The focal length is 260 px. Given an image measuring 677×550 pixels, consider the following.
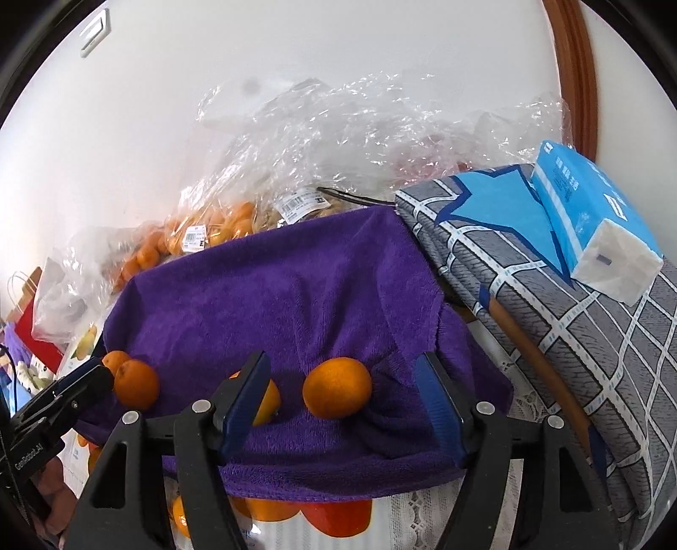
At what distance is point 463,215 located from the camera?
0.552 feet

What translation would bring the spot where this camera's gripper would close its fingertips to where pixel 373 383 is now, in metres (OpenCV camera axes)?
(0.016, 0.017, 0.011)

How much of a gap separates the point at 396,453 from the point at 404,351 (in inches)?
2.18

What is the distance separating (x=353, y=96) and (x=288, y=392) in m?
0.35

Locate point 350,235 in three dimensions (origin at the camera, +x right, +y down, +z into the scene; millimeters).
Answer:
(7, -47, 225)

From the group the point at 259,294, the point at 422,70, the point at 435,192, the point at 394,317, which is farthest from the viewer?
the point at 422,70

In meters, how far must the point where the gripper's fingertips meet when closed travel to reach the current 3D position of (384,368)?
0.03

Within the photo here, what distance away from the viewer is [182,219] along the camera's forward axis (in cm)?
33.8

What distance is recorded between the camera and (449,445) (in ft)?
0.22

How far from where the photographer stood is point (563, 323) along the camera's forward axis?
3.67 inches

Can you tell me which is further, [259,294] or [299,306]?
[259,294]

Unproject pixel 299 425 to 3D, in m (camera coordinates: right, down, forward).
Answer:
(-0.025, 0.079, 0.134)

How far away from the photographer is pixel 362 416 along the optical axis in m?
0.13

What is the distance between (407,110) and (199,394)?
0.39 m

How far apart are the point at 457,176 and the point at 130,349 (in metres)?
0.38

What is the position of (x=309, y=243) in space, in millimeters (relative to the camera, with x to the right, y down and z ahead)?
(-31, -42, 237)

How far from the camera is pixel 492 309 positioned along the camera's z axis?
137 millimetres

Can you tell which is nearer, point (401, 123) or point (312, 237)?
point (312, 237)

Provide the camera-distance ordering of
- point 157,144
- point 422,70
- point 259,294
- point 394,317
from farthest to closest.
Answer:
point 157,144 → point 422,70 → point 259,294 → point 394,317

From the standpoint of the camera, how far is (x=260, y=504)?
10.5 cm

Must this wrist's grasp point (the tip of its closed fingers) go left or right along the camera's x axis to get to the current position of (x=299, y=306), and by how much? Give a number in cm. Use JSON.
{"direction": "left", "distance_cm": 3.6}

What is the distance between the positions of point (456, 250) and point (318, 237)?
0.415 feet

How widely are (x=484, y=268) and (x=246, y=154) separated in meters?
0.34

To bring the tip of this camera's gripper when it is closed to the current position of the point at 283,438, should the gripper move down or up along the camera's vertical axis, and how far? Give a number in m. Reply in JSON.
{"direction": "down", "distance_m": 0.050}

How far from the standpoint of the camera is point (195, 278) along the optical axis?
25.4 cm

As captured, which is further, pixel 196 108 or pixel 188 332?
pixel 196 108

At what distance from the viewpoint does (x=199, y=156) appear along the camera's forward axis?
1.076 feet
